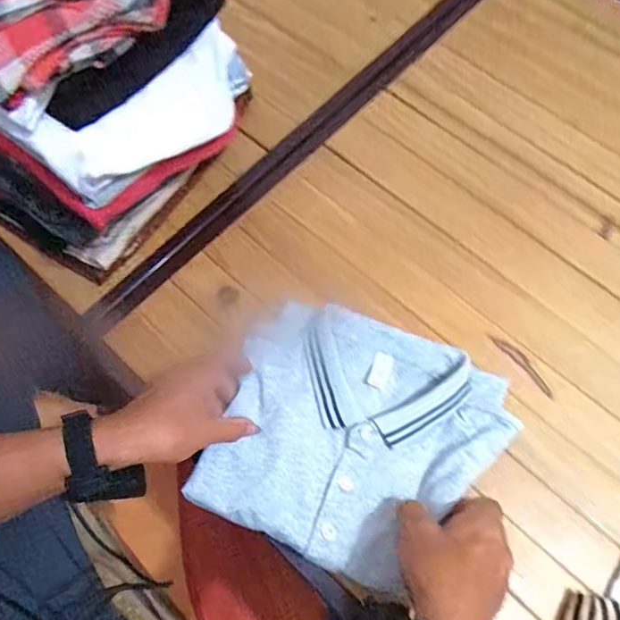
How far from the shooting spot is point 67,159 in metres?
0.40

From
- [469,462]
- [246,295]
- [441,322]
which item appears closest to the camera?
[469,462]

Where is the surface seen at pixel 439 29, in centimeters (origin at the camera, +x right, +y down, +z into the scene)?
(15.6, -34.8, 72.8)

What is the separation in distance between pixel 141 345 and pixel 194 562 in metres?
0.47

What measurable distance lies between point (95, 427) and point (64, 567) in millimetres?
145

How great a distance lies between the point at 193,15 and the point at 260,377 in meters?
0.33

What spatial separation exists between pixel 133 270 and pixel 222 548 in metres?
0.52

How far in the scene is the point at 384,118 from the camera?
64.0 centimetres

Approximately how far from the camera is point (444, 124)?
2.184 feet

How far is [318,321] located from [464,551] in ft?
0.79

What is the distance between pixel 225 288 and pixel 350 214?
0.555ft

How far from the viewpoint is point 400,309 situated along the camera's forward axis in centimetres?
62.2

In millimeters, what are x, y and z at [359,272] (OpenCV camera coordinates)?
(53, -38, 614)

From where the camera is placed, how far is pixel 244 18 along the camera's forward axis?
27.52 inches

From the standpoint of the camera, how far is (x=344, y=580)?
0.41 metres

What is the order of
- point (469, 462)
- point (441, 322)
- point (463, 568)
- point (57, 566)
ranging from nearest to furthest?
point (463, 568)
point (57, 566)
point (469, 462)
point (441, 322)

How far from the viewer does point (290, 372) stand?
0.49 meters

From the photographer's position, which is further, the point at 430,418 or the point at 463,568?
the point at 430,418

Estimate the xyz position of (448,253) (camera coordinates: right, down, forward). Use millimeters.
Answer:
(157, -60, 637)

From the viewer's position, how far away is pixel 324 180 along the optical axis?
1.941ft

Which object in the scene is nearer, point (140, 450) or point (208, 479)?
point (140, 450)

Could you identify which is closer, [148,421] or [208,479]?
[148,421]

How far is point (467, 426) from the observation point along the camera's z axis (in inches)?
19.10
